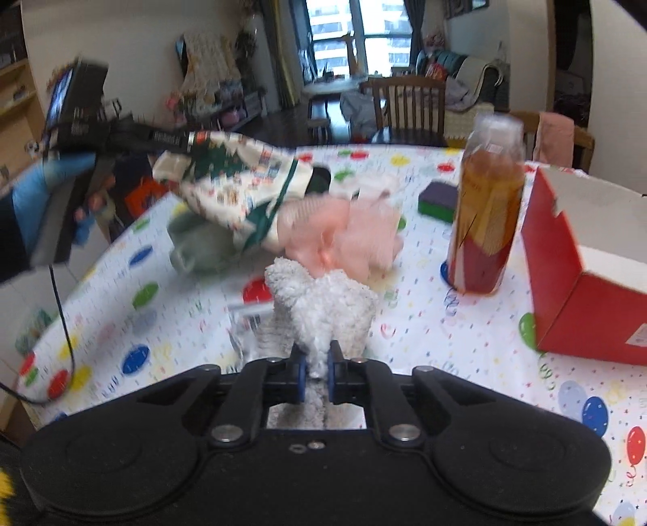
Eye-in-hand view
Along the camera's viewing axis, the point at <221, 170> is 0.3 m out.
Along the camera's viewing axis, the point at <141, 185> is 2.1 m out.
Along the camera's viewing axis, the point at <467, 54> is 2.2 m out.
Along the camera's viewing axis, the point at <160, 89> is 2.5 m out.
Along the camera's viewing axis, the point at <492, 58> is 1.6 m out.
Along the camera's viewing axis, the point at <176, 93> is 2.7 m out.
